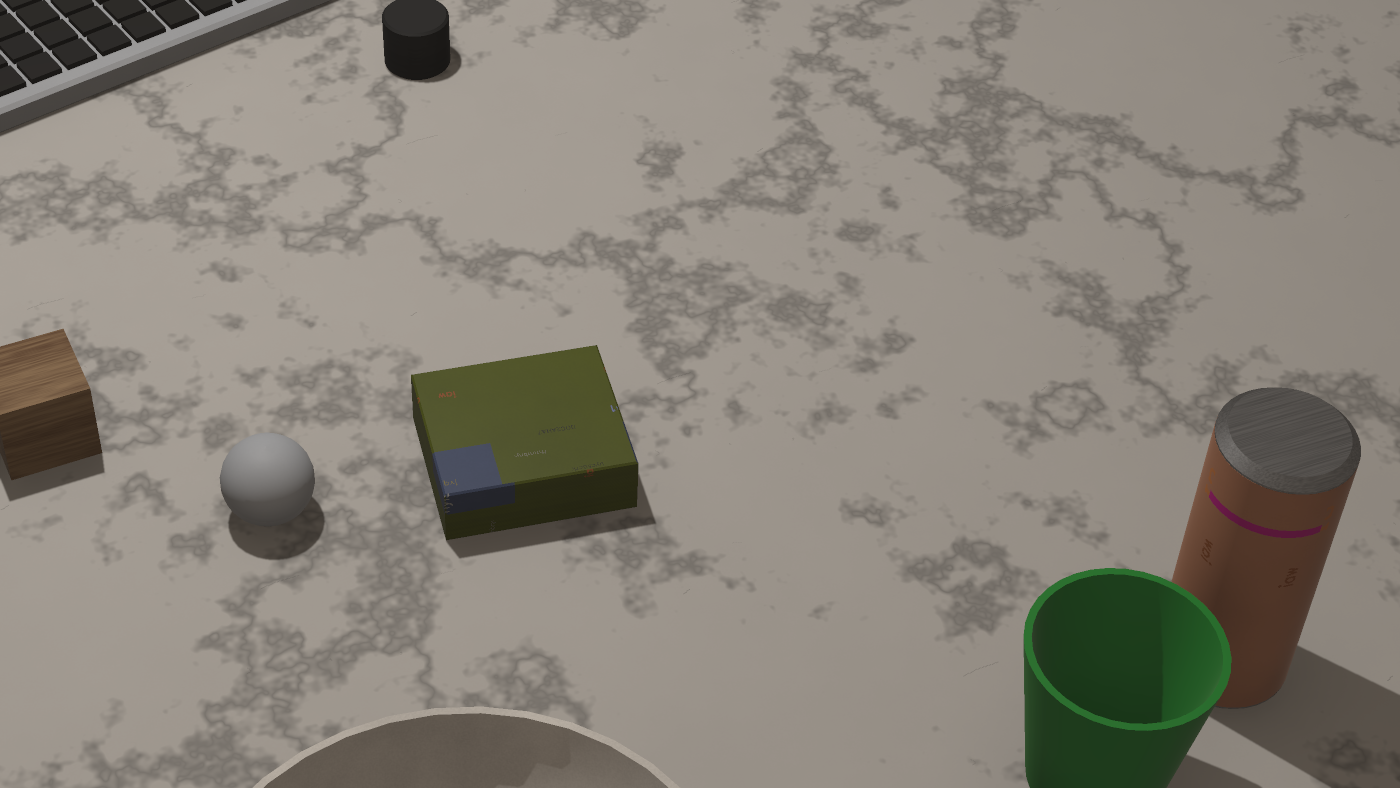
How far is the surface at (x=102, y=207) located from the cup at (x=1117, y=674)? 52.4 centimetres
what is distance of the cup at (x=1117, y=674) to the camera 94.9 centimetres
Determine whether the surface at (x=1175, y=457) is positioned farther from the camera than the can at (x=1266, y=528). yes
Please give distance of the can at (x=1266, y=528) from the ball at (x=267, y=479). 39.2 centimetres
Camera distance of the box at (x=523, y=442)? 102.2 centimetres
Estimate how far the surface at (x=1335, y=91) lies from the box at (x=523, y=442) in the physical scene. 49.3 centimetres
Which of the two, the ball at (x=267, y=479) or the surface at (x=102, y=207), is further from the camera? the surface at (x=102, y=207)
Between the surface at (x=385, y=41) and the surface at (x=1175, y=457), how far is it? 44.2 centimetres
